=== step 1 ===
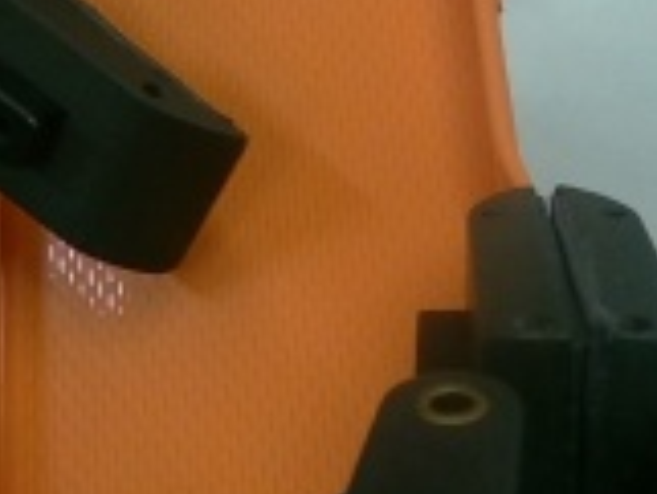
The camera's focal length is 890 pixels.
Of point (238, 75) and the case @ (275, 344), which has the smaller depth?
case @ (275, 344)

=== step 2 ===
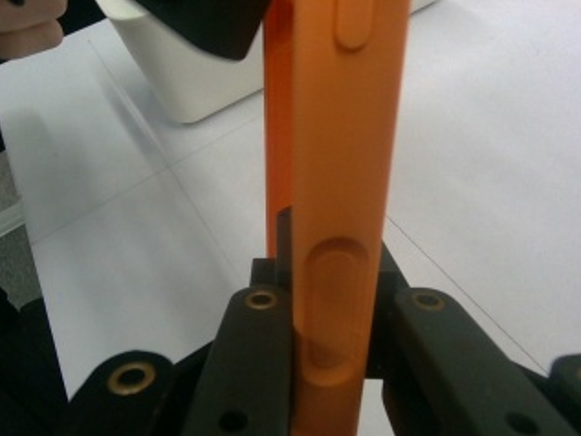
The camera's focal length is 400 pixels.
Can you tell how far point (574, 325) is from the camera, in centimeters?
18.9

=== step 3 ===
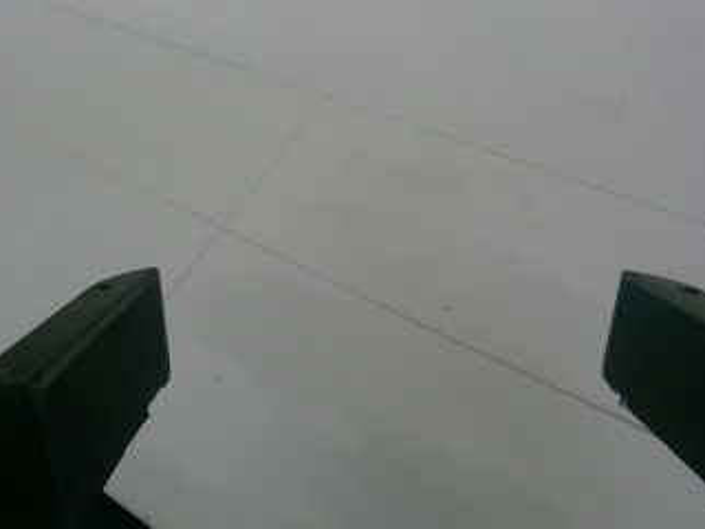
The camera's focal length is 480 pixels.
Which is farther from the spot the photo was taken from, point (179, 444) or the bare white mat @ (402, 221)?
bare white mat @ (402, 221)

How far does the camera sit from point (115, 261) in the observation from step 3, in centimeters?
21.5

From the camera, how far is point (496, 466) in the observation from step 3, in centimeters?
16.3

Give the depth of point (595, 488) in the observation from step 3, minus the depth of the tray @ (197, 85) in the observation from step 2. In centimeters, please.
-12.0

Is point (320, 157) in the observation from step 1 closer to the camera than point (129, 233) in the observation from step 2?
yes

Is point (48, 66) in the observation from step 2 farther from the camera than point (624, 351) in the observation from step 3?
yes

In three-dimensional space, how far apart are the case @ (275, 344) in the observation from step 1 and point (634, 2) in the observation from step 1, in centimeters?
26.4

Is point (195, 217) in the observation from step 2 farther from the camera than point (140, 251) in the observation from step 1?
yes

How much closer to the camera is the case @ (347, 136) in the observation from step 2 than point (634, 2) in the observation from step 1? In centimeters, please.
26.6

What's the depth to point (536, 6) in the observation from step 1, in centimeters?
32.9

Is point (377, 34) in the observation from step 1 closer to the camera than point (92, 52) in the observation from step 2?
yes

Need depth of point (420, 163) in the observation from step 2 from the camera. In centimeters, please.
25.4

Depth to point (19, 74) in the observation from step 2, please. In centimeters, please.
38.5

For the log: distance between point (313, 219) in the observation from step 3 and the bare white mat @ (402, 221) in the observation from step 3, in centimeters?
3.9

